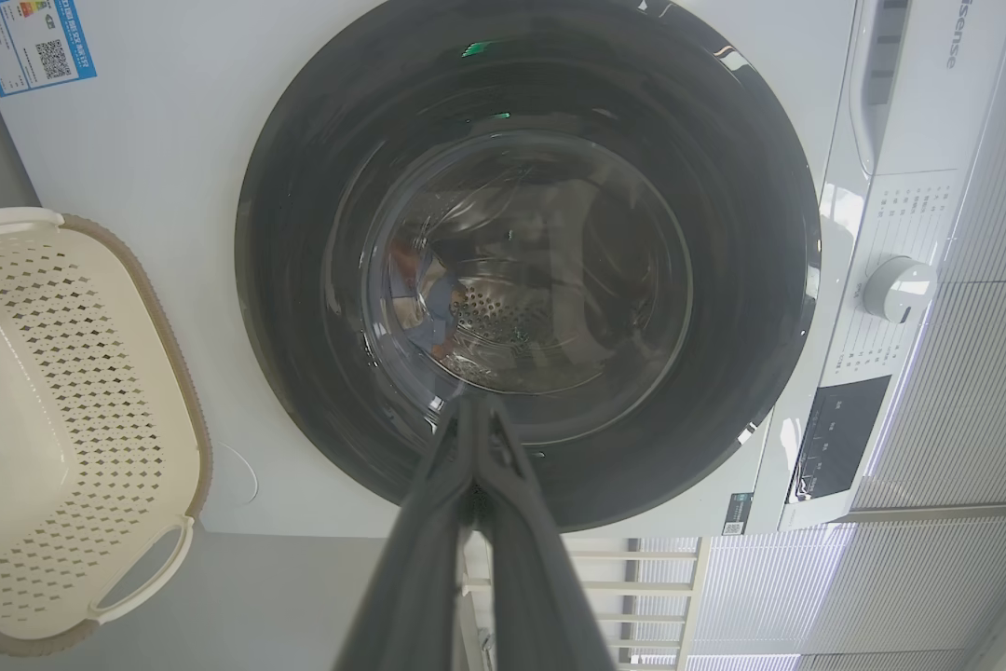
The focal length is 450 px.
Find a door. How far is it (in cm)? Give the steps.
Pixel: (728, 233)
Edges: (236, 266), (805, 266)
Apparent size = 805 − 236 = 569 px
Real size ≈ 44.6 cm
Depth = focal length × real size ÷ apparent size = 450 × 44.6 ÷ 569 = 35.3 cm
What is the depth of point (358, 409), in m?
0.425
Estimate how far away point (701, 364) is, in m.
0.390
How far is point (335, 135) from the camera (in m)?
0.328
